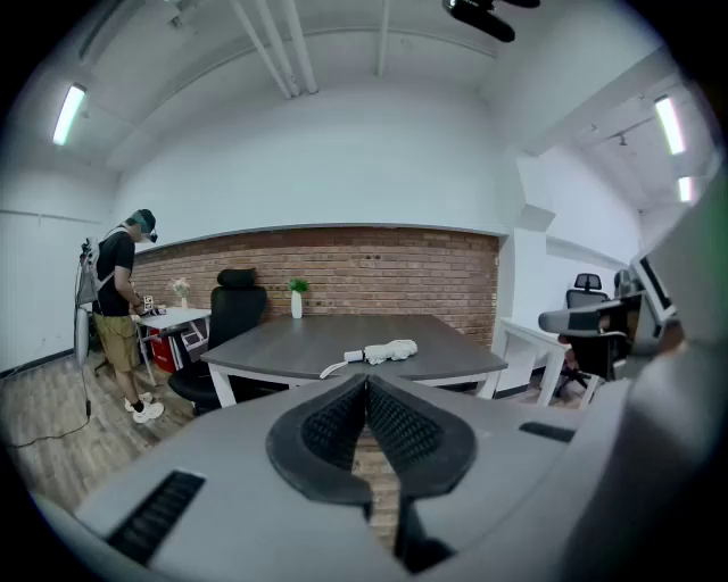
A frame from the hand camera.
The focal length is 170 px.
[request] Could you work out the distance between the point at (357, 194) and the point at (382, 175)? Use centimeters.
[reply] 23.8
[request] Could you work out the distance between the point at (251, 171) and the point at (267, 366)? Use centimeters.
[reply] 147.2
[request] Could you work out the distance between the point at (424, 219) and the point at (287, 298)? Use centimeters.
[reply] 119.4
[request] Checking: how far is the point at (382, 175) from my camera right now? Use centimeters.
[reply] 109.2
